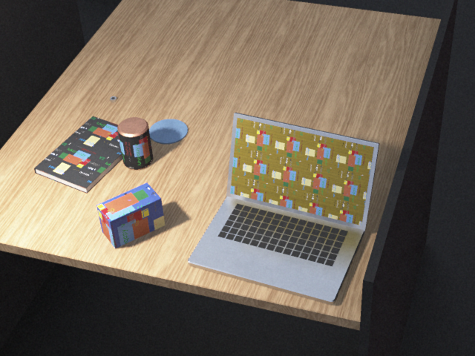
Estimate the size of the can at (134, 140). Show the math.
Physical size ≈ 12.7 cm
Opposite edges: (131, 117), (139, 169)
Size in the image = √((139 - 131)² + (169 - 117)²) = 53 px
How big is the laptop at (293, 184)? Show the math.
Physical size ≈ 35.3 cm
Opposite edges: (265, 285), (309, 128)
Size in the image = √((309 - 265)² + (285 - 128)²) = 163 px
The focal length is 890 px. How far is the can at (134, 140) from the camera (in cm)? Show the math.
Distance from the camera = focal length · physical size / size in the image = 890 · 12.7 / 53 = 213.3 cm
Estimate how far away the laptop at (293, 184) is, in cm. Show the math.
Distance from the camera = focal length · physical size / size in the image = 890 · 35.3 / 163 = 192.7 cm
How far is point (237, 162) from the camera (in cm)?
201.0
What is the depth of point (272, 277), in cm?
185.4
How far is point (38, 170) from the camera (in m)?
2.15
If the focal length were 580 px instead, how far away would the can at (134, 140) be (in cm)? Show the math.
Distance from the camera = focal length · physical size / size in the image = 580 · 12.7 / 53 = 139.0 cm
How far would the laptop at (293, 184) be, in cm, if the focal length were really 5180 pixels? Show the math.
Distance from the camera = focal length · physical size / size in the image = 5180 · 35.3 / 163 = 1121.8 cm
